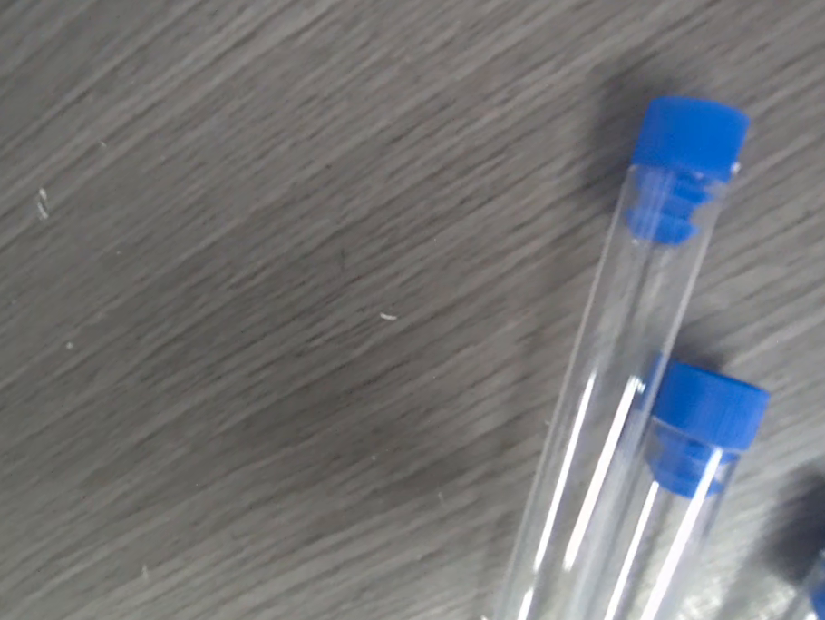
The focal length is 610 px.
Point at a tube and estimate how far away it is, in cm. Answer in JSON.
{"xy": [692, 132], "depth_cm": 9.7}
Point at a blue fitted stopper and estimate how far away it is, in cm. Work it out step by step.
Position in the image: (710, 408)
Edge pixels: (680, 495), (719, 375)
Size in the image = √((719 - 680)² + (495 - 375)²) = 126 px
True size ≈ 2.1 cm
Depth = focal length · true size / size in the image = 610 · 2.1 / 126 = 10.2 cm
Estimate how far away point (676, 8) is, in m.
0.106
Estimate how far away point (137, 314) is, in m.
0.129
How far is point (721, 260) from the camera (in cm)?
11.0
